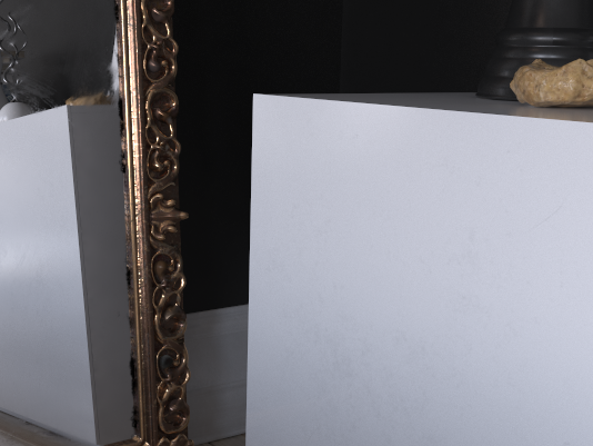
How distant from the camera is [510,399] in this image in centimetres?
135

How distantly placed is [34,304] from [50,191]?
0.23 m

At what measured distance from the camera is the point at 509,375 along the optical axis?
134 centimetres

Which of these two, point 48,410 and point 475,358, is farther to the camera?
point 48,410

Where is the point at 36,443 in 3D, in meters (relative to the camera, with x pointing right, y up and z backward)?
(-0.53, -0.45, -1.97)

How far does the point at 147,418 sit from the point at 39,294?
14.6 inches

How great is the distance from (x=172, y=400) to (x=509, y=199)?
1.08m

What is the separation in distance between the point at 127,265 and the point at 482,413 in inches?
37.0

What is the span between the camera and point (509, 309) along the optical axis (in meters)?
1.33

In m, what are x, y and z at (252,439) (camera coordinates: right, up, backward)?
(-0.08, -0.41, -1.85)

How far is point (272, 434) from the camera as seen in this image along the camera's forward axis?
1800 millimetres

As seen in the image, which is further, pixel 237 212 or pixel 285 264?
pixel 237 212

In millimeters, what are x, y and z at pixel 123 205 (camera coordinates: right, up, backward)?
(-363, 37, -2056)

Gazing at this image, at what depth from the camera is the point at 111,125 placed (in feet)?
6.65

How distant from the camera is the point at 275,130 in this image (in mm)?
1716

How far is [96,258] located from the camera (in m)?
2.02

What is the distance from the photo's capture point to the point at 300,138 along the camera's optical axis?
1.66 m

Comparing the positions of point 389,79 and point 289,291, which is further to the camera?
point 389,79

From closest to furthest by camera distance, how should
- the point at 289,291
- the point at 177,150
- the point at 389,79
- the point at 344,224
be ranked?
the point at 344,224 → the point at 289,291 → the point at 177,150 → the point at 389,79

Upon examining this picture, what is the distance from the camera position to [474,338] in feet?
4.56

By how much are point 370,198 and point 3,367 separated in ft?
2.79

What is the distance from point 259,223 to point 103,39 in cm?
54

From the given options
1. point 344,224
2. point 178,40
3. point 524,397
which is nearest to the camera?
point 524,397
